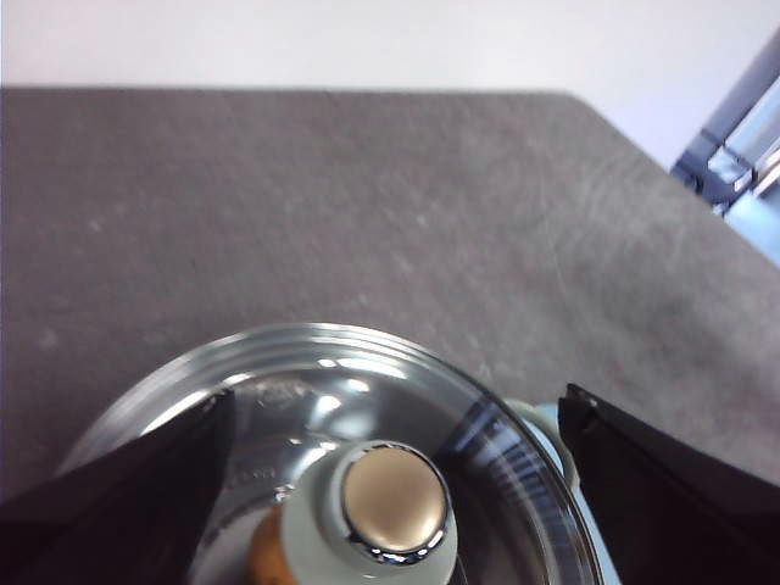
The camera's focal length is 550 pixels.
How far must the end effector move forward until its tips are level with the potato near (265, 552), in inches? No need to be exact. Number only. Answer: 4
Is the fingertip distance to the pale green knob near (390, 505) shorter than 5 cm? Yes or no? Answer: no
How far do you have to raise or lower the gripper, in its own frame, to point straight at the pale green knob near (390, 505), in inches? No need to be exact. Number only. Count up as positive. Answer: -3
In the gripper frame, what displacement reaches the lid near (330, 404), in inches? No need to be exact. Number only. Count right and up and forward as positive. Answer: -2, -4, 7
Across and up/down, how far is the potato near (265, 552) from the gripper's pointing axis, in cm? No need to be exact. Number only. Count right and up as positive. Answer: -7, -15
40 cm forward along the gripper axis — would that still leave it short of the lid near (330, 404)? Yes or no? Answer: no
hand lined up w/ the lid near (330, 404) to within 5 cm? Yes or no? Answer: no
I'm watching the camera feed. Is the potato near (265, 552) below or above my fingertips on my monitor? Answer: below
